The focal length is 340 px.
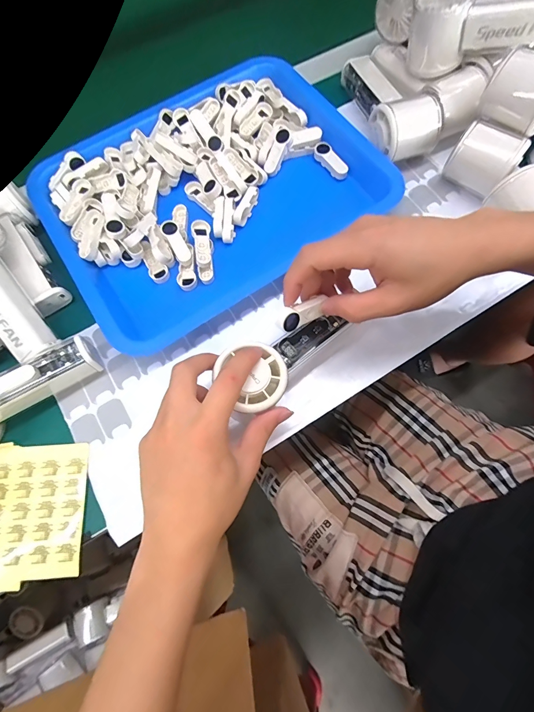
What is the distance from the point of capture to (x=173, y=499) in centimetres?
21.9

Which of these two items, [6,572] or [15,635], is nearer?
[6,572]

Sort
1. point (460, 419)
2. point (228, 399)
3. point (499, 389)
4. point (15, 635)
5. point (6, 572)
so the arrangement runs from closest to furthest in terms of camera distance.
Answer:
point (228, 399) → point (6, 572) → point (460, 419) → point (15, 635) → point (499, 389)

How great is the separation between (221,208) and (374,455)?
0.388 m

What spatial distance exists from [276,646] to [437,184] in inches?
22.88

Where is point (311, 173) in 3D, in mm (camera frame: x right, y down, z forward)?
(51, -208, 393)

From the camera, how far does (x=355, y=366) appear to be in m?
0.332

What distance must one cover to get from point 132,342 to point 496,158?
15.48 inches

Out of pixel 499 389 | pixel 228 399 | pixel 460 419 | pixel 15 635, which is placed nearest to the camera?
pixel 228 399

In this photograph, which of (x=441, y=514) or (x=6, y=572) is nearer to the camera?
(x=6, y=572)

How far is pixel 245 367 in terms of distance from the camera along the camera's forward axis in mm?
239

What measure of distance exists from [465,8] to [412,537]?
56.5cm

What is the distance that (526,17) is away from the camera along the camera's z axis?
1.052 ft

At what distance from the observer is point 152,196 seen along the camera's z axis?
364 mm

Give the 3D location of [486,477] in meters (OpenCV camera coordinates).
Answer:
(0.258, 0.142, 0.404)

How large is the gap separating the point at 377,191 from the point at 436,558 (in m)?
0.395

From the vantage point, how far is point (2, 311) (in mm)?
299

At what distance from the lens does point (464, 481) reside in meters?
0.410

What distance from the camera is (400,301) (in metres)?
0.233

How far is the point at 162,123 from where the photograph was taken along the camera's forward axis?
0.391 m

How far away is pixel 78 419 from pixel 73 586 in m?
0.503

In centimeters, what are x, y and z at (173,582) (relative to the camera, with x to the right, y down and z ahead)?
(-5.6, 13.6, 20.7)

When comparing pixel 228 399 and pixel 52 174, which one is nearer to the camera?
pixel 228 399
